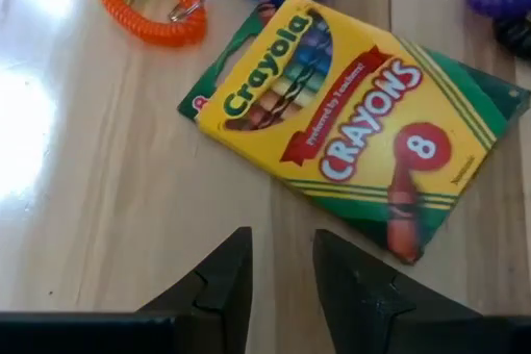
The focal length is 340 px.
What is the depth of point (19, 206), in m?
0.166
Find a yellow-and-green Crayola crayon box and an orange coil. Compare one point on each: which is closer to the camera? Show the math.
Yellow-and-green Crayola crayon box: at (354, 115), depth ~ 12.4 cm
Orange coil: at (155, 16), depth ~ 17.7 cm
Compare the depths: 12.4 < 17.7
Answer: yellow-and-green Crayola crayon box
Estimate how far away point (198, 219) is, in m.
0.142
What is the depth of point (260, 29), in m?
0.153
